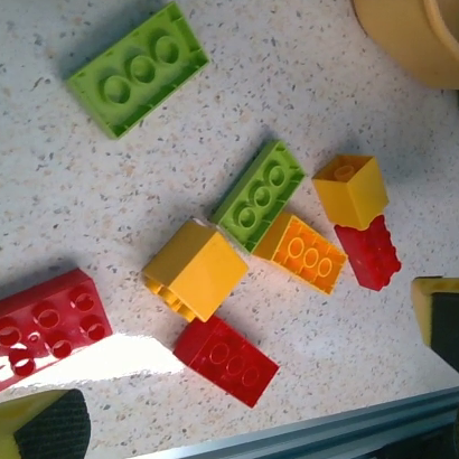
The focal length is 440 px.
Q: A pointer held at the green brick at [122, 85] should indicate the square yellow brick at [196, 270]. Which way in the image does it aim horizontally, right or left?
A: right
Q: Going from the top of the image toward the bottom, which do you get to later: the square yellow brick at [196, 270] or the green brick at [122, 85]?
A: the square yellow brick
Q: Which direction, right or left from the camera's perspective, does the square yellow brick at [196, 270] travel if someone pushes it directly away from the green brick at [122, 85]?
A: right
